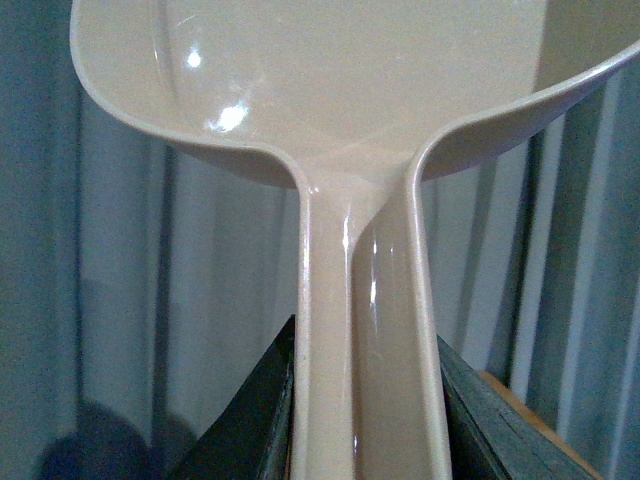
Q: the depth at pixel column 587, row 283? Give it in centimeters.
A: Pixel column 587, row 283 sits about 74.1 cm away.
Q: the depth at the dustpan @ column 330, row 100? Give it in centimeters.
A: The dustpan @ column 330, row 100 sits about 18.0 cm away.
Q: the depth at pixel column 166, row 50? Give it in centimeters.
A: Pixel column 166, row 50 sits about 19.7 cm away.
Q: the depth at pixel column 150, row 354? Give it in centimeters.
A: Pixel column 150, row 354 sits about 66.5 cm away.
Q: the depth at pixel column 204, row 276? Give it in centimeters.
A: Pixel column 204, row 276 sits about 67.5 cm away.
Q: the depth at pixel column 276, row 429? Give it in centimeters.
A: Pixel column 276, row 429 sits about 6.8 cm away.
